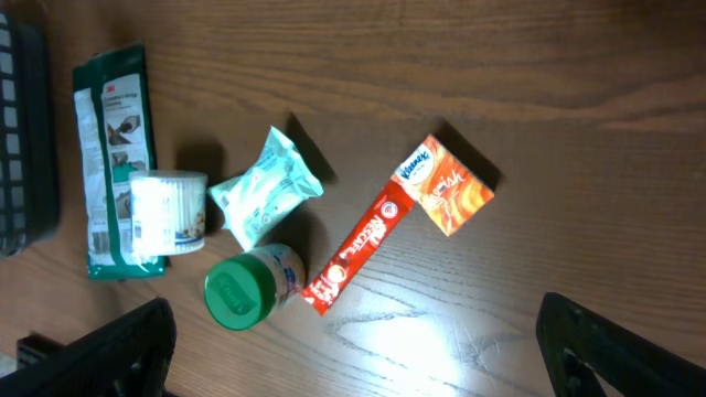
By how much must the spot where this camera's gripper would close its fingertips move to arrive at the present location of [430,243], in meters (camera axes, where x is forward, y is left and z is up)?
(0.239, -0.076, -0.008)

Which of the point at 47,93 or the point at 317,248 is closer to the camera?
the point at 317,248

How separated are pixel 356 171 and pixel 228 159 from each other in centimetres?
15.9

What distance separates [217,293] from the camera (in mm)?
325

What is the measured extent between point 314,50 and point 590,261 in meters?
0.315

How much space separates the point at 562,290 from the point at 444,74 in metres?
0.210

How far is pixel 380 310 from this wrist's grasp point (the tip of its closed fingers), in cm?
27.5

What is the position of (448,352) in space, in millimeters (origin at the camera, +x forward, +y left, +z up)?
(334, -92, -146)

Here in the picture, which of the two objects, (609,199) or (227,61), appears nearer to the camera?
(609,199)

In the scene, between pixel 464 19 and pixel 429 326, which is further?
pixel 429 326

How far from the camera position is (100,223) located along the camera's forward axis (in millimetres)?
481

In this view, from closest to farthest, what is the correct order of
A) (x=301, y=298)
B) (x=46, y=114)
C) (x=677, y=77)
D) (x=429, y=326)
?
(x=677, y=77)
(x=429, y=326)
(x=301, y=298)
(x=46, y=114)

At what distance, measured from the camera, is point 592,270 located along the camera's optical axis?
0.286 m

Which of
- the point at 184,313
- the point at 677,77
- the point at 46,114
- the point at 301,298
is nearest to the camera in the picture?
the point at 677,77

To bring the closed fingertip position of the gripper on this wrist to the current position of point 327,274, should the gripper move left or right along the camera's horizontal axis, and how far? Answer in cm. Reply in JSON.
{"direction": "left", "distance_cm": 2.3}

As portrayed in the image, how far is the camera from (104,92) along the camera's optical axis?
1.518ft

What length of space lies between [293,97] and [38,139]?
16.26 inches

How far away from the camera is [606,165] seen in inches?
10.91

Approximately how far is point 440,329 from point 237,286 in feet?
0.626

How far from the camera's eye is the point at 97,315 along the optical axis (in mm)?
525

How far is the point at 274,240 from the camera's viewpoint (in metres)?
0.398

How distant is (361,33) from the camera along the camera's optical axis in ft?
1.126

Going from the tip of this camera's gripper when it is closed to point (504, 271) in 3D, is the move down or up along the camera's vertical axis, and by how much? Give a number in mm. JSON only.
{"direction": "down", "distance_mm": 31}

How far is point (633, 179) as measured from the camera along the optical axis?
0.890 ft

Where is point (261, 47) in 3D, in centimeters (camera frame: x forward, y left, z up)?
(38.6, 9.5, 16.1)

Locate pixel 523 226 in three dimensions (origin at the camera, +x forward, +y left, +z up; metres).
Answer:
(0.302, -0.147, -0.025)

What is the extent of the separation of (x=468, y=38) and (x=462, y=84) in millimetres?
39
